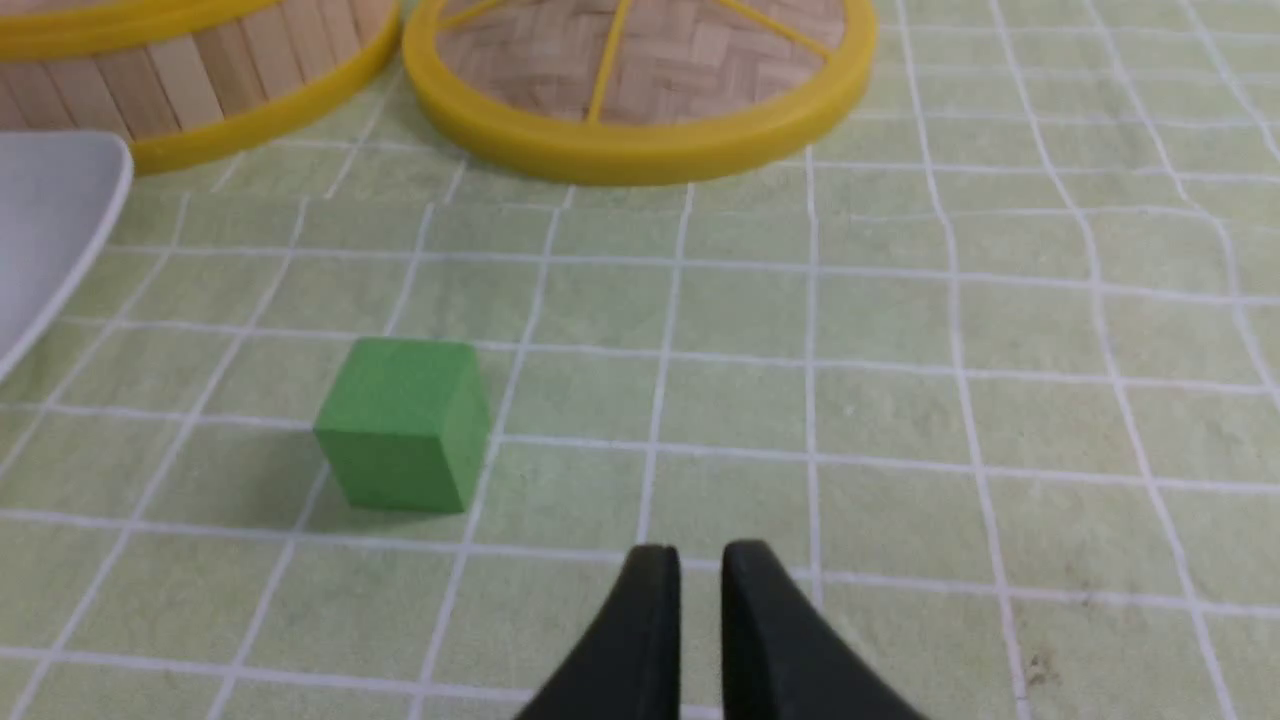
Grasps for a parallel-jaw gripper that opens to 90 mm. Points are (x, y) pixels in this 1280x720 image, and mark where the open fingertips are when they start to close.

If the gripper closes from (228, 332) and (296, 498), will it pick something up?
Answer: No

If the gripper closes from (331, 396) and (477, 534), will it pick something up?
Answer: Yes

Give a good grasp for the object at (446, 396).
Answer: [[289, 548], [535, 371]]

